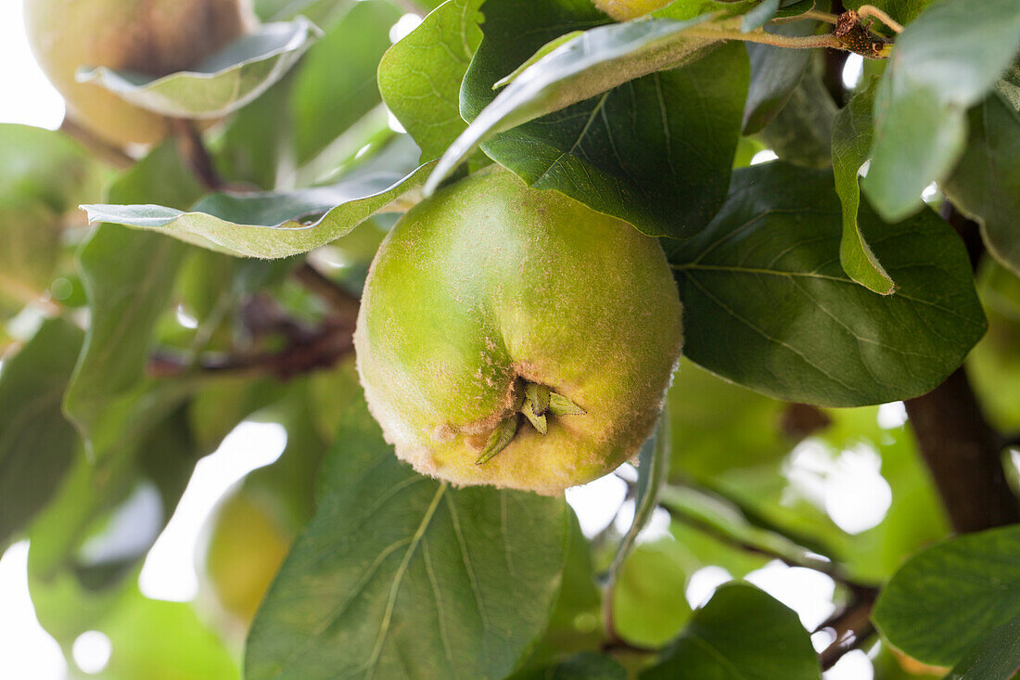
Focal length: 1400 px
Q: From this photo, how wide is the green quince fruit @ 516,336?
A: about 77 millimetres
Q: From the camera, how far is the green quince fruit @ 516,336?
A: about 334 millimetres
